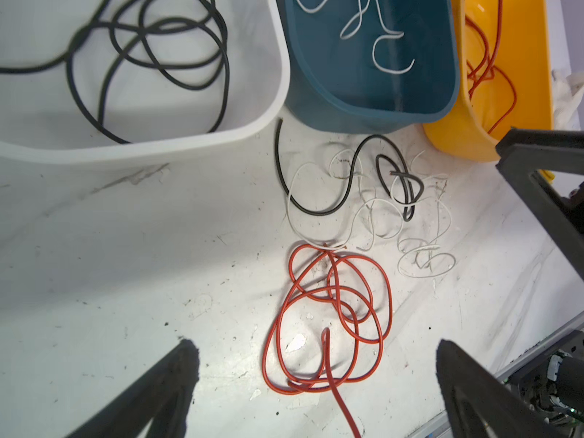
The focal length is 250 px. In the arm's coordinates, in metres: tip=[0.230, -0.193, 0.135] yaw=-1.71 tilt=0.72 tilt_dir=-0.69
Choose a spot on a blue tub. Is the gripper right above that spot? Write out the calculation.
Blue tub: pixel (330, 61)
Going straight down, the gripper lands at: (257, 302)
Error right in the image ≈ 0.063 m
Error up in the image ≈ 0.211 m
Image right, in the arm's axes = (cos(yaw), sin(yaw)) = (cos(-1.71), sin(-1.71)) = (-0.139, -0.990)
Image up, in the arm's axes = (-sin(yaw), cos(yaw)) = (0.990, -0.139)
Move = error right × image right + error up × image up = 0.063 × (-0.139, -0.990) + 0.211 × (0.990, -0.139) = (0.200, -0.092) m
New position = tip + move = (0.230, -0.193) + (0.200, -0.092) = (0.430, -0.285) m
Length of the move = √(0.200² + (-0.092)²) = 0.220 m
Lined up (within 0.02 m)? 0.220 ≥ 0.02, so no
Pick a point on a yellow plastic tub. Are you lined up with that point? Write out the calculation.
Yellow plastic tub: pixel (456, 134)
Going straight down, the gripper lands at: (257, 302)
Error right in the image ≈ 0.191 m
Error up in the image ≈ 0.149 m
Image right, in the arm's axes = (cos(yaw), sin(yaw)) = (cos(-1.71), sin(-1.71)) = (-0.139, -0.990)
Image up, in the arm's axes = (-sin(yaw), cos(yaw)) = (0.990, -0.139)
Move = error right × image right + error up × image up = 0.191 × (-0.139, -0.990) + 0.149 × (0.990, -0.139) = (0.121, -0.210) m
New position = tip + move = (0.230, -0.193) + (0.121, -0.210) = (0.351, -0.403) m
Length of the move = √(0.121² + (-0.210)²) = 0.242 m
Lined up (within 0.02 m)? 0.242 ≥ 0.02, so no
